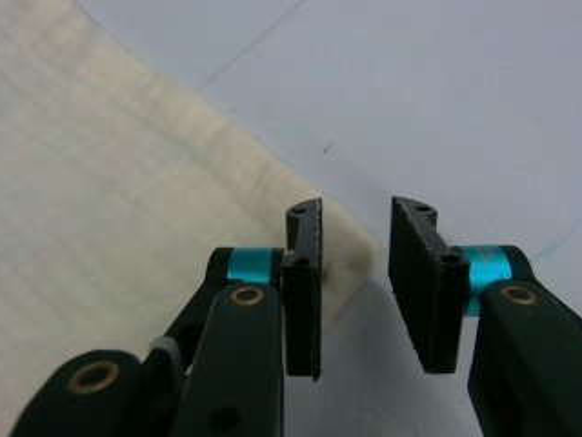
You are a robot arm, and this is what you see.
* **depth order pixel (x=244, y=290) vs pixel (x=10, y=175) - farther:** pixel (x=10, y=175)
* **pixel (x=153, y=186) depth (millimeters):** 138
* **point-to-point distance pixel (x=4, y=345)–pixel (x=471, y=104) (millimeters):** 170
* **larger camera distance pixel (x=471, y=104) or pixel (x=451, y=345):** pixel (x=471, y=104)
